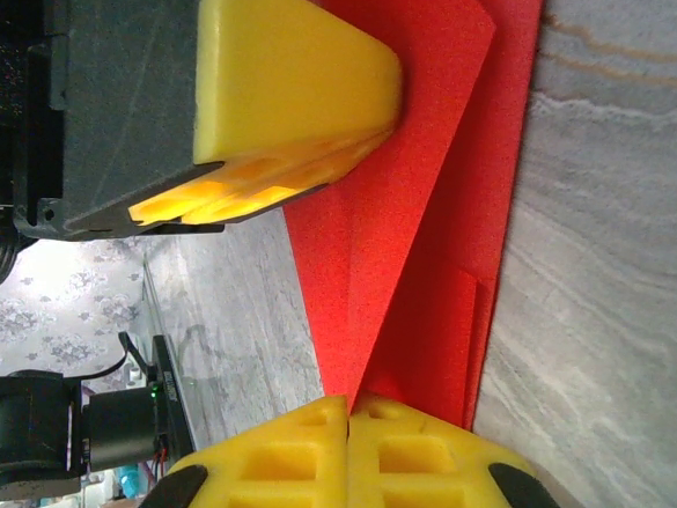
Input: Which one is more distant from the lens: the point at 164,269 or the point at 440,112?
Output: The point at 164,269
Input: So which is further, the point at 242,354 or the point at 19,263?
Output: The point at 19,263
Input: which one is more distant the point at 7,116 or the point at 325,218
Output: The point at 325,218
